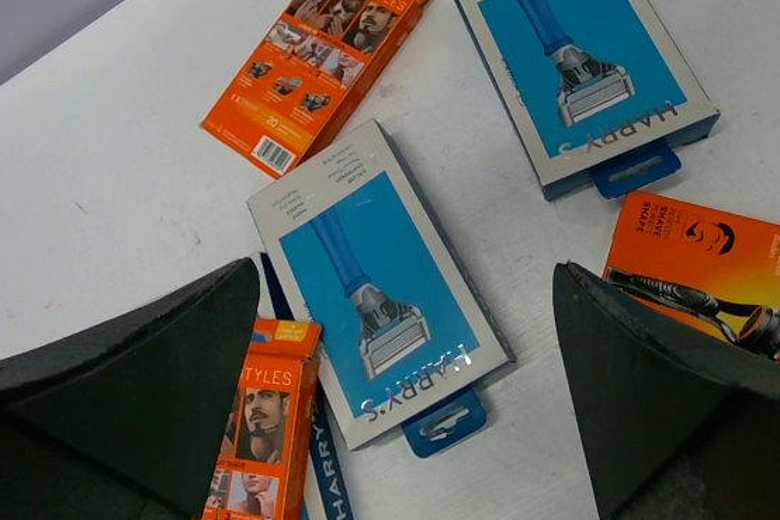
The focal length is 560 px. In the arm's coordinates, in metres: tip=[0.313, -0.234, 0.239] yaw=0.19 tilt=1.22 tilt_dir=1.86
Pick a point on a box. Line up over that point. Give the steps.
Box: at (599, 89)
Where the gripper would land: (513, 342)
Error right in the image: about 0.064 m
Error up in the image: about 0.153 m
Image right, in the arm's axes = (cos(yaw), sin(yaw)) = (cos(0.19), sin(0.19)) = (0.982, 0.189)
Image up, in the arm's axes = (-sin(yaw), cos(yaw)) = (-0.189, 0.982)
Move = error right * image right + error up * image up = 0.064 * (0.982, 0.189) + 0.153 * (-0.189, 0.982) = (0.034, 0.162) m
Target = tip + move = (0.313, -0.234) + (0.034, 0.162) = (0.347, -0.072) m
Distance to move = sqrt(0.034^2 + 0.162^2) = 0.166 m
Lined up before the move (within 0.02 m)? 0.166 >= 0.02, so no
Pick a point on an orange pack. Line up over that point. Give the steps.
Orange pack: at (318, 61)
Where the gripper would land: (513, 342)
Error right in the image: about -0.139 m
Error up in the image: about 0.209 m
Image right, in the arm's axes = (cos(yaw), sin(yaw)) = (cos(0.19), sin(0.19)) = (0.982, 0.189)
Image up, in the arm's axes = (-sin(yaw), cos(yaw)) = (-0.189, 0.982)
Move = error right * image right + error up * image up = -0.139 * (0.982, 0.189) + 0.209 * (-0.189, 0.982) = (-0.176, 0.179) m
Target = tip + move = (0.313, -0.234) + (-0.176, 0.179) = (0.137, -0.055) m
Distance to move = sqrt((-0.176)^2 + 0.179^2) = 0.251 m
Lined up before the move (within 0.02 m)? 0.251 >= 0.02, so no
